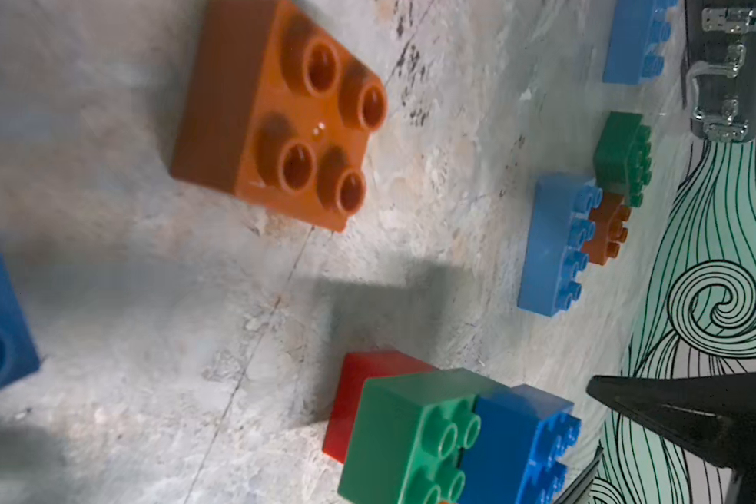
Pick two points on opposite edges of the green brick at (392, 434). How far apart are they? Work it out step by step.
Real span: about 2.9 cm
Edge pixels: (355, 421), (458, 459)
Span in the image = sqrt((458 - 355)^2 + (459 - 421)^2) = 110 px
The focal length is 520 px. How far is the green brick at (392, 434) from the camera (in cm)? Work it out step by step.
Depth = focal length * real span / span in the image = 520 * 2.9 / 110 = 13.7 cm
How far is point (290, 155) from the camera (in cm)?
9.6
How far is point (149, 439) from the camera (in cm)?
11.2
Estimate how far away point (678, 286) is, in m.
0.723
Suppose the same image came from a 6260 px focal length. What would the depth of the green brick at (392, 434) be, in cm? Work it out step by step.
Depth = focal length * real span / span in the image = 6260 * 2.9 / 110 = 165.0 cm
